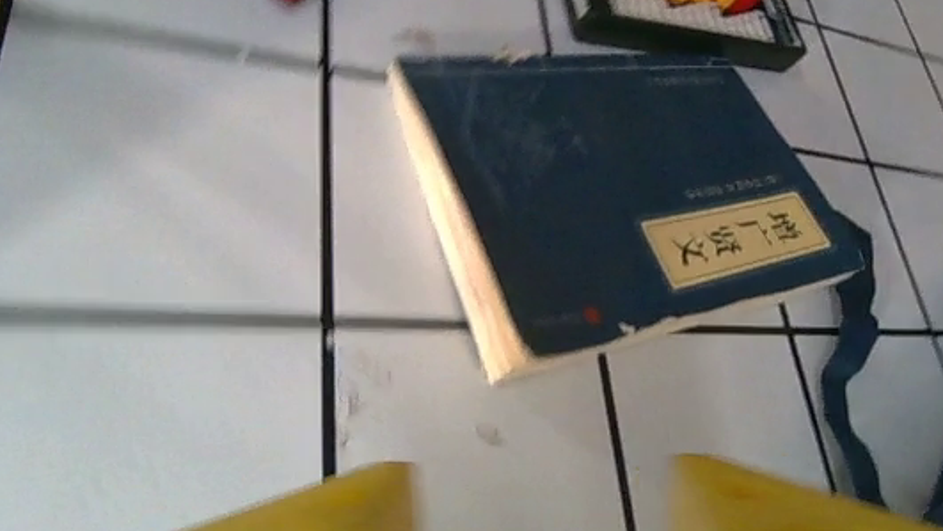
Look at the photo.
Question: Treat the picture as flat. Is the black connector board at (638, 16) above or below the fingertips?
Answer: above

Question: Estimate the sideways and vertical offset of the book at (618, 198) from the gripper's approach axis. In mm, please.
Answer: 34 mm right; 38 mm down

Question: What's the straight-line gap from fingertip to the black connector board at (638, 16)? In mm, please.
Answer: 279 mm

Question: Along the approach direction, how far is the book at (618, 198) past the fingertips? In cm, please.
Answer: 18.7 cm

